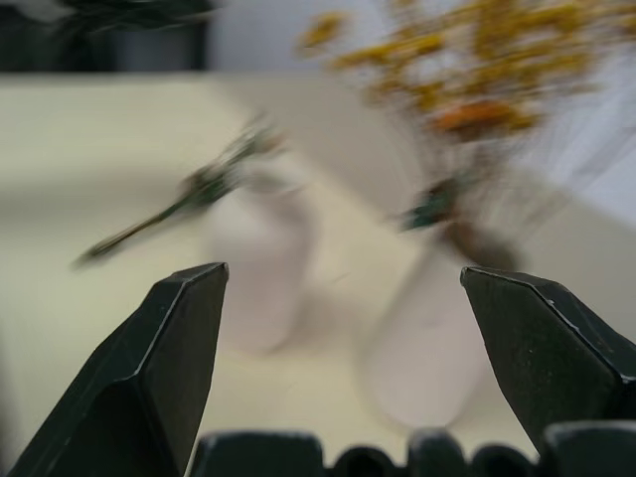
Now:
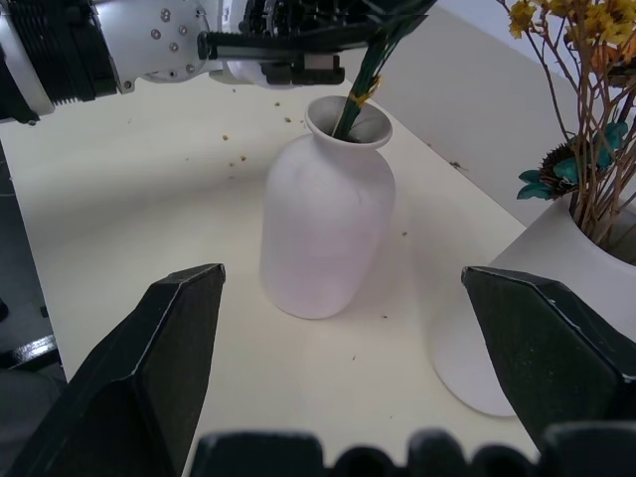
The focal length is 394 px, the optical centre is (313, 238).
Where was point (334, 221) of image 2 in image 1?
[260, 259]
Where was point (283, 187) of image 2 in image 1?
[217, 233]
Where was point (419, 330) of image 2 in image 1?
[349, 362]
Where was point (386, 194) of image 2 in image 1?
[305, 237]
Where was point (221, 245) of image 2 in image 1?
hidden
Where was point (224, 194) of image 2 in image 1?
[171, 250]
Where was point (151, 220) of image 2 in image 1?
[100, 274]
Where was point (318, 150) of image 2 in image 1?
[245, 201]
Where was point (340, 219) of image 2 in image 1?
[265, 257]
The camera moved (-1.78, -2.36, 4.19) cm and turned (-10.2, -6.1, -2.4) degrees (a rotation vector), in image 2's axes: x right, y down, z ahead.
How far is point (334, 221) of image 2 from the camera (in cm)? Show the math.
In image 1: (260, 259)
Lens distortion: small
With the camera's turn undone = (260, 259) rotated by (10.2, 6.1, 2.4) degrees = (303, 187)
Disparity in y = 187 - 221 = -34 px
Pixels from centre = 187 - 238 = -51 px
Depth = (focal length × move down - pixels from centre × move ahead) / disparity = (394 × (-2.36) - (-51) × 4.19) / (-34) = (-929.84 - (-213.69)) / (-34) = -716.15 / (-34) = 21.1 cm
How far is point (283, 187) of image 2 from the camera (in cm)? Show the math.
In image 1: (217, 233)
Lens distortion: small
With the camera's turn undone = (217, 233) rotated by (10.2, 6.1, 2.4) degrees = (261, 160)
Disparity in y = 160 - 187 = -27 px
Pixels from centre = 160 - 238 = -78 px
Depth = (focal length × move down - pixels from centre × move ahead) / disparity = (394 × (-2.36) - (-78) × 4.19) / (-27) = (-929.84 - (-326.82)) / (-27) = -603.02 / (-27) = 22.3 cm
